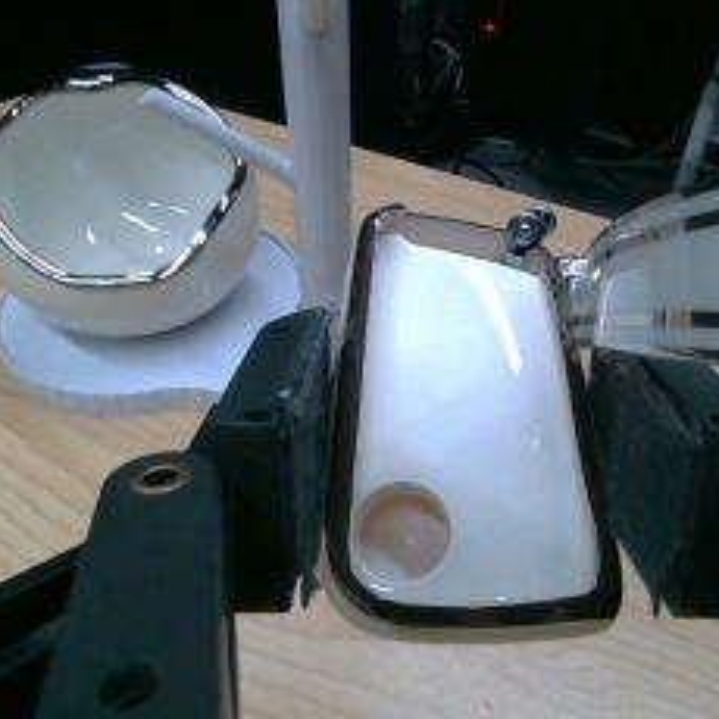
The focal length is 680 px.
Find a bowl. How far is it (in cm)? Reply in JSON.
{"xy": [114, 195], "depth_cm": 37.4}
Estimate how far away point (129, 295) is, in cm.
30.2
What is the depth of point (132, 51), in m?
1.361
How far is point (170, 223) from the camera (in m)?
0.381
